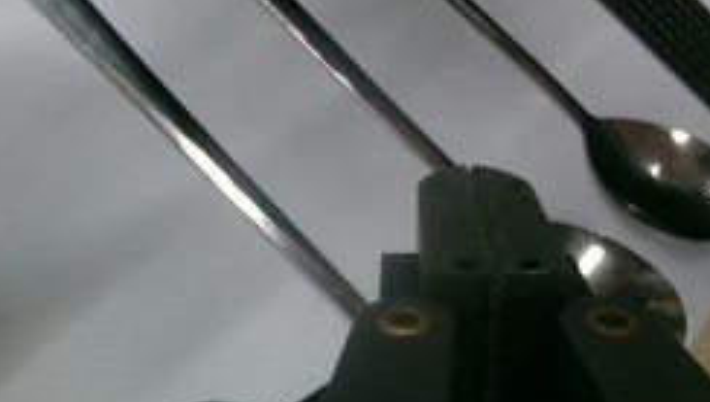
how far the spot at pixel (693, 132) from the spoons near (670, 173)
3.6 centimetres

Report the depth value at the spoons near (670, 173).
17.4 centimetres

Let me know the depth of the spot at pixel (80, 377).
13.4 centimetres

